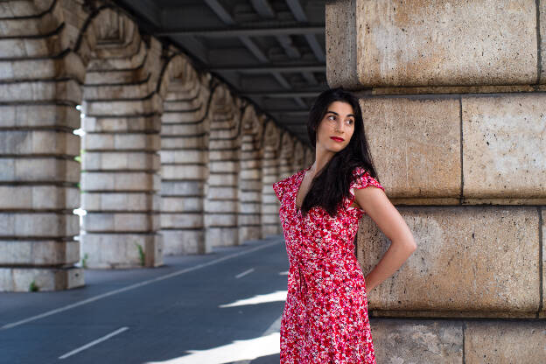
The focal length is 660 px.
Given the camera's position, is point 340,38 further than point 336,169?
Yes

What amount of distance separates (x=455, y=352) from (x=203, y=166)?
21.3 metres

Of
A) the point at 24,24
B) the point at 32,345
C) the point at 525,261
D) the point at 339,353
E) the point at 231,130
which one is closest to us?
the point at 339,353

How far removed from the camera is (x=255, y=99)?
107 ft

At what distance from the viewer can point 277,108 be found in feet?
114

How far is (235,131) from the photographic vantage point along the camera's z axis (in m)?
30.4

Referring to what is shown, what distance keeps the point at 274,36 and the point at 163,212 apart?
305 inches

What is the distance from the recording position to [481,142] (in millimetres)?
3814

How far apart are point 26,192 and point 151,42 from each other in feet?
23.2

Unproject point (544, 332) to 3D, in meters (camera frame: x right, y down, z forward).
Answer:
(1.52, 0.84, 3.72)

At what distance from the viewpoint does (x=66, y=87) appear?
13.5 m

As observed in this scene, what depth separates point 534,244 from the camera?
12.3 feet

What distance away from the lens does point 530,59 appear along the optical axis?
3.86m

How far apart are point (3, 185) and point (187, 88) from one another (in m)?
10.3

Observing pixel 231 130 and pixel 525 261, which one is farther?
pixel 231 130

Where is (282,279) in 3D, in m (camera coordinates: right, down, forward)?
(0.21, 2.23, 15.18)

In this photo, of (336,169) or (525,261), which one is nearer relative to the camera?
(336,169)

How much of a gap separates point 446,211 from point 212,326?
227 inches

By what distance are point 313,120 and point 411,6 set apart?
1.28 meters

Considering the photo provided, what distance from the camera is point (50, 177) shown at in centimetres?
1345

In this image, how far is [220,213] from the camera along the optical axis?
30.9 meters

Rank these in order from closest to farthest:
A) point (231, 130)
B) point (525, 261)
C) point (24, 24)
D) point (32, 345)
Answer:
point (525, 261)
point (32, 345)
point (24, 24)
point (231, 130)

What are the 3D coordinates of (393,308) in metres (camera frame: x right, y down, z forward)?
(0.69, 0.73, 3.81)
